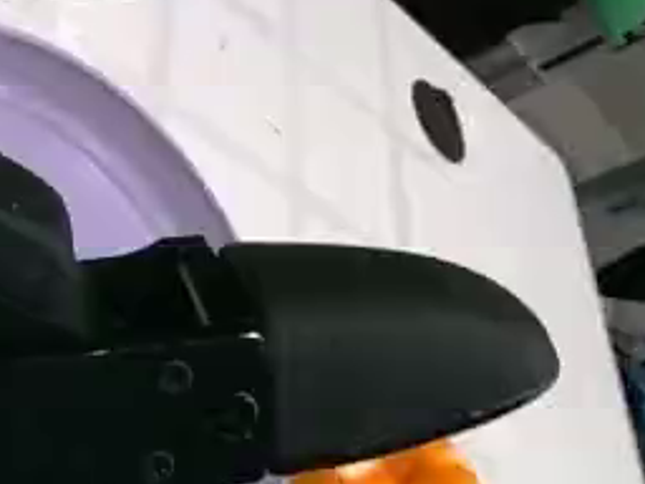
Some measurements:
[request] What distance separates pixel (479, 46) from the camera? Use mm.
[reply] 982 millimetres, roughly.
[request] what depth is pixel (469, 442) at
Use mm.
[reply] Somewhere near 509 millimetres.
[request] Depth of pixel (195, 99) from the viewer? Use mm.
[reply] 429 millimetres from the camera.
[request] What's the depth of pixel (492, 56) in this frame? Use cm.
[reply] The camera is 99.4 centimetres from pixel (492, 56).
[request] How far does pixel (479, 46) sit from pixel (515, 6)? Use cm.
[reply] I get 5.5 centimetres.
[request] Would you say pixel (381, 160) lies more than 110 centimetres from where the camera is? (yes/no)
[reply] No
